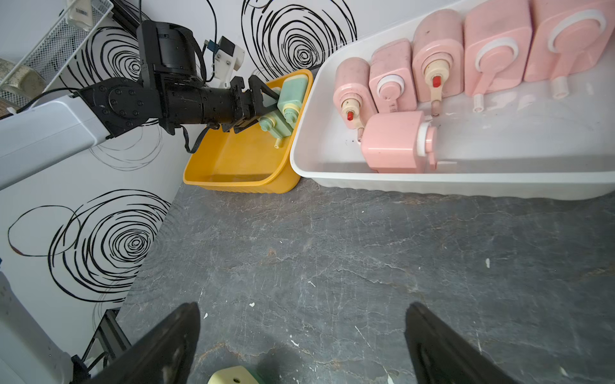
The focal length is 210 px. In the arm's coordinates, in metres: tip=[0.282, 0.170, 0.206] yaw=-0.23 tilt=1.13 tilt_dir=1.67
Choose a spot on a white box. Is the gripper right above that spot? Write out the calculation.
White box: at (466, 186)
Where the gripper would land: (403, 327)
Gap right in the image ≈ 0.093 m
Gap up in the image ≈ 0.106 m
Image right, in the arm's axes = (cos(yaw), sin(yaw)) = (cos(-0.23), sin(-0.23)) = (0.974, -0.228)
Image up, in the arm's axes = (-sin(yaw), cos(yaw)) = (0.228, 0.974)
Move = gap right × image right + gap up × image up = 0.093 × (0.974, -0.228) + 0.106 × (0.228, 0.974) = (0.115, 0.082) m
Target = tip + move = (0.282, 0.170) + (0.115, 0.082) = (0.397, 0.252) m
Length of the move = √(0.115² + 0.082²) = 0.141 m
Lined up (within 0.02 m)? 0.141 ≥ 0.02, so no
